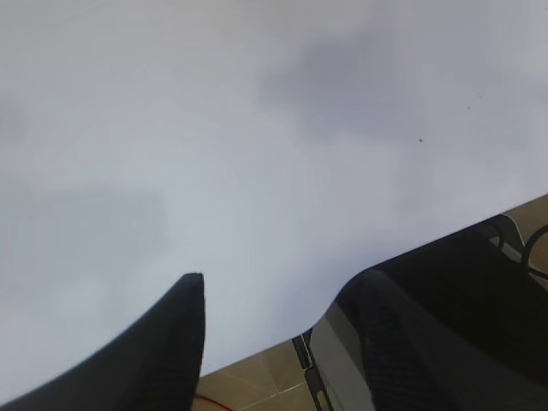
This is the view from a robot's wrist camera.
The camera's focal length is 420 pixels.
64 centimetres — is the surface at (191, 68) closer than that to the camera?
yes
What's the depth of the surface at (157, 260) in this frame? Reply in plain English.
From the viewpoint of this photo, the surface at (157, 260) is 29.2 centimetres away.
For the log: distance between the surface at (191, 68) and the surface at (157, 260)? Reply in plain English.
Going straight from the surface at (191, 68) to the surface at (157, 260) covers 13.5 centimetres.
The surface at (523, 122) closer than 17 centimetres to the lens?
no
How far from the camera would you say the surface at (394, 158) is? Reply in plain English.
From where the picture was taken, the surface at (394, 158) is about 29.7 centimetres away.
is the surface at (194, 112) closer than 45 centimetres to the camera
yes
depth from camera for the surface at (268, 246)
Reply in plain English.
Along the camera's viewing axis, the surface at (268, 246) is 29.5 centimetres out.
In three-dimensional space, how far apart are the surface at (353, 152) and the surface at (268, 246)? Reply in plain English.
As the crow flies, the surface at (353, 152) to the surface at (268, 246) is 8.9 centimetres.
